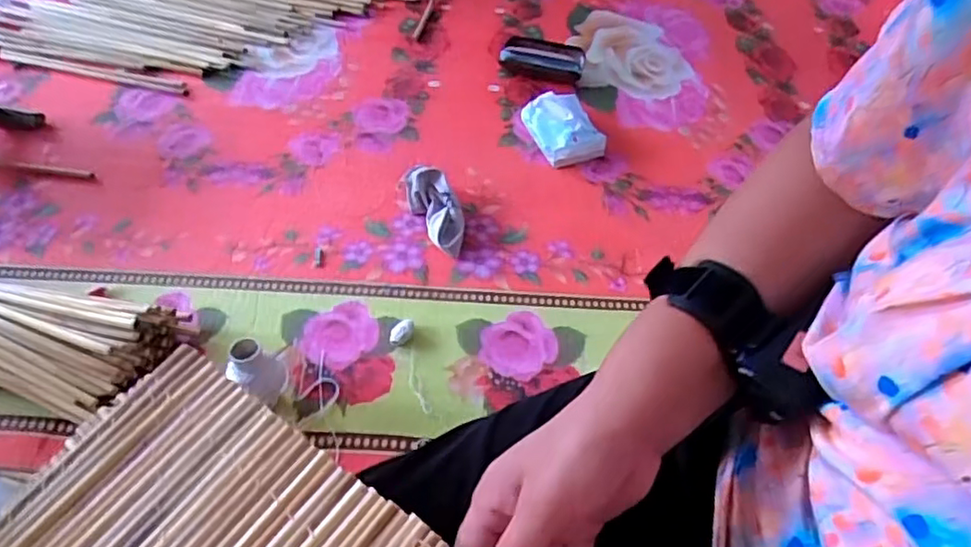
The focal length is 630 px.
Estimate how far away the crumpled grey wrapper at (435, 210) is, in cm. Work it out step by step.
Edge pixels: (412, 168), (459, 255)
True size ≈ 14.5 cm
Size in pixels = √((459 - 412)² + (255 - 168)²) = 99 px
Depth = focal length × true size / size in pixels = 630 × 14.5 / 99 = 92.3 cm
